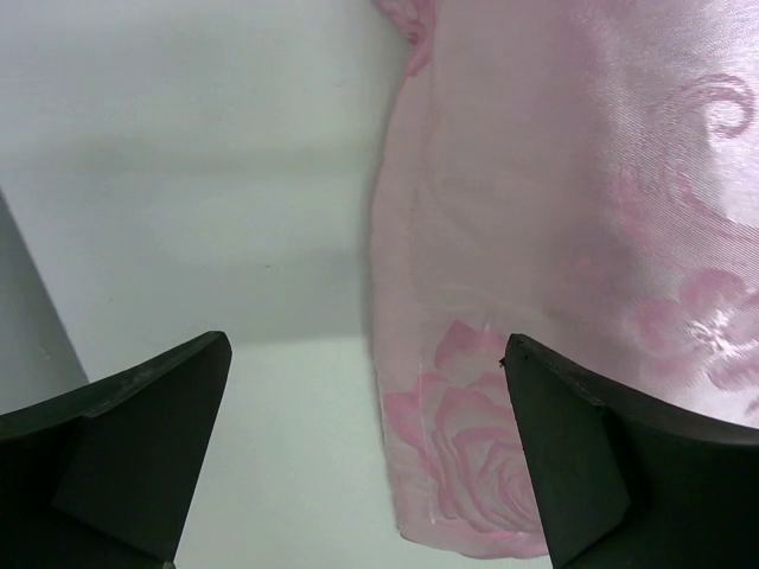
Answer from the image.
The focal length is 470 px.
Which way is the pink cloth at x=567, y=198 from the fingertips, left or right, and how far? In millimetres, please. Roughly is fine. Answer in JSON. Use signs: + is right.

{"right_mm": 65}

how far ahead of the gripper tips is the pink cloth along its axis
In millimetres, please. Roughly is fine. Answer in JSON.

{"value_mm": 34}

